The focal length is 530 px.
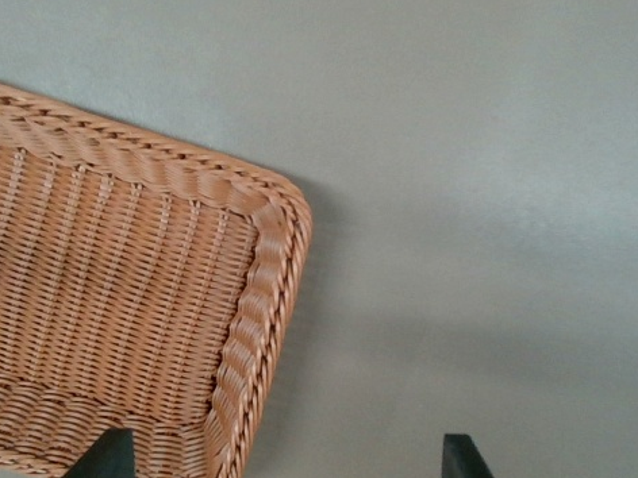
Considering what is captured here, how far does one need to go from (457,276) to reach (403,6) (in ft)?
0.658

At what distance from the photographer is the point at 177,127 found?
0.383 meters

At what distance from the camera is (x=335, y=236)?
39.5 cm

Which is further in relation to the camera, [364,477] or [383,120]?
[364,477]

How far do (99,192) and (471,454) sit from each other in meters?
0.332

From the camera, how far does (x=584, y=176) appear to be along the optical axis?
0.395 m

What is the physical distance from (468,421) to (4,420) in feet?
1.151

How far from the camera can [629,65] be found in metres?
0.386

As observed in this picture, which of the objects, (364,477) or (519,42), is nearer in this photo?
(519,42)

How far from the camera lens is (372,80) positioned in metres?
0.383

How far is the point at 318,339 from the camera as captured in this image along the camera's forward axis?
0.404m

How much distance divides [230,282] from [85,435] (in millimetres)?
154

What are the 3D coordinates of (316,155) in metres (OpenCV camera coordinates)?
(-0.002, -0.061, 0.388)

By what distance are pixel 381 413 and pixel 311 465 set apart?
2.81 inches

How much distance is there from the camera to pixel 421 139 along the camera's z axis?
38.8 centimetres

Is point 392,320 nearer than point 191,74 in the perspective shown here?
No

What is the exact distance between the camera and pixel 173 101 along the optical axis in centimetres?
38.0

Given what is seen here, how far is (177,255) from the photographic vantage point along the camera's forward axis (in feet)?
1.274

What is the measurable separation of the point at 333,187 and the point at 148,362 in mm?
194

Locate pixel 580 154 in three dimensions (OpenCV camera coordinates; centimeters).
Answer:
(19.6, -6.3, 39.3)

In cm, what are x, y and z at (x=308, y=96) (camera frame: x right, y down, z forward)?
(-0.7, -10.2, 38.3)
